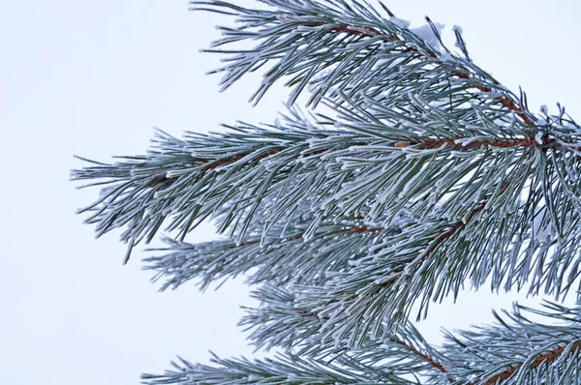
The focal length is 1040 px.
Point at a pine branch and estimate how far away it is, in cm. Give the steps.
Location: (269, 253)
Endpoints: (145, 269), (399, 230)
Size in pixels = √((399 − 145)² + (269 − 230)²) = 257 px
Physical size ≈ 19.0 cm
Distance from the camera = focal length × physical size ÷ size in pixels = 1040 × 19.0 ÷ 257 = 76.9 cm
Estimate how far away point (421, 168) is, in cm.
47.0
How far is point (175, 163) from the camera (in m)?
0.497
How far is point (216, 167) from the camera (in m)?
0.497
